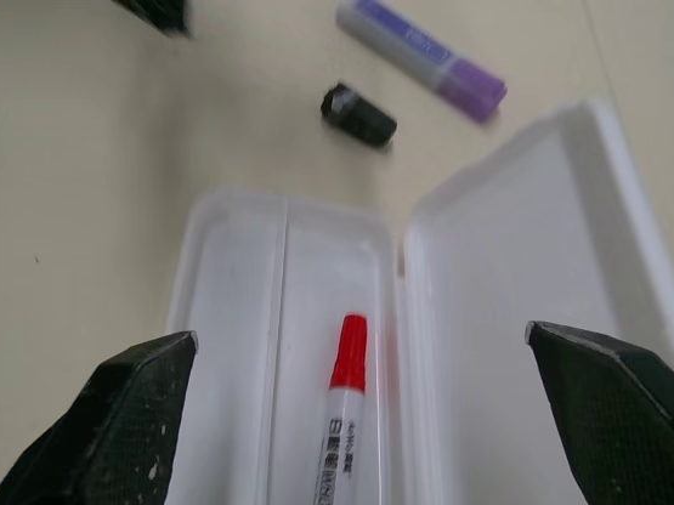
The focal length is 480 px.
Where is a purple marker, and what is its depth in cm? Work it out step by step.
Position in the image: (463, 84)
Edge pixels: (408, 72), (430, 37)
Apparent size = √((430 − 408)² + (72 − 37)²) = 41 px
Real size ≈ 2.4 cm
Distance from the camera = focal length × real size ÷ apparent size = 480 × 2.4 ÷ 41 = 28.1 cm
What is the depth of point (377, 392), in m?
0.187
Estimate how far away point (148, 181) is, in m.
0.205
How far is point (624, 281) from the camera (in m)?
0.123
